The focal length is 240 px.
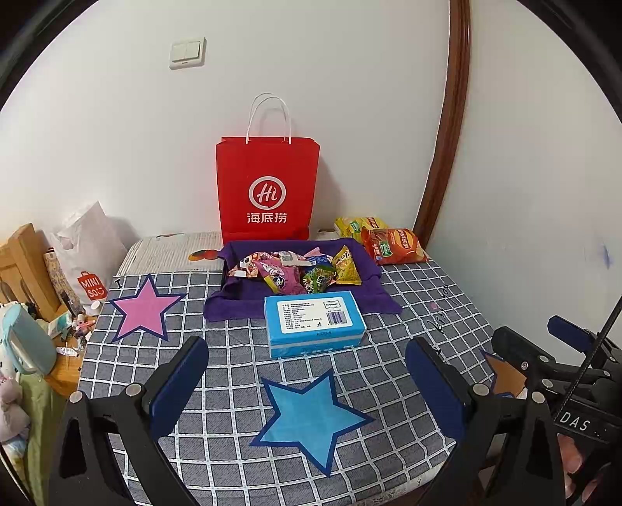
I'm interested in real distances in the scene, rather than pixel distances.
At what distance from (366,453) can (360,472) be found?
31 mm

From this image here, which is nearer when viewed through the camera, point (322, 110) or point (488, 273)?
point (322, 110)

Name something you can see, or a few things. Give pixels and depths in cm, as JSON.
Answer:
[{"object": "checked tablecloth", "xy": [409, 311], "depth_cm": 47.6}, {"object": "blue star", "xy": [311, 415], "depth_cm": 29.2}, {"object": "blue box", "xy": [312, 323], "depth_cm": 36.2}, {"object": "pink star", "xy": [144, 307], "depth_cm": 40.1}, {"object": "purple cloth", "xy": [229, 307], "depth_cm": 40.6}, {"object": "orange chip bag", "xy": [392, 245], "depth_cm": 60.1}]

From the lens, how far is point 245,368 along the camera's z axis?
13.50 inches

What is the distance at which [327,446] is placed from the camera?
25.6cm

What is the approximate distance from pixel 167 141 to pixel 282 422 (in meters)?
0.646

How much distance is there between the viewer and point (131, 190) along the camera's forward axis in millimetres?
501

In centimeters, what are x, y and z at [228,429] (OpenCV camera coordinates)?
(-10.4, 21.2, 25.6)

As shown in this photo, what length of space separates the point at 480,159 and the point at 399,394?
69.1 cm

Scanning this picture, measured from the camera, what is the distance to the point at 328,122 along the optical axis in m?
0.548

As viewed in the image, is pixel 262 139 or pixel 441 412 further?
pixel 262 139

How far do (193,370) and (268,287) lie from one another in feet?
1.316

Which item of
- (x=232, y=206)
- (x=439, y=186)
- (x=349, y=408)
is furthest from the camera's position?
(x=439, y=186)

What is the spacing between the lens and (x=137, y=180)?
19.42 inches

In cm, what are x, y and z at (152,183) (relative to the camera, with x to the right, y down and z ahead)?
(-41.6, -23.4, 51.4)

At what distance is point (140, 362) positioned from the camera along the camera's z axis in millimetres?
307

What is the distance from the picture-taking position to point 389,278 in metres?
0.560

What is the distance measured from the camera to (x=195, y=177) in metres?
0.548
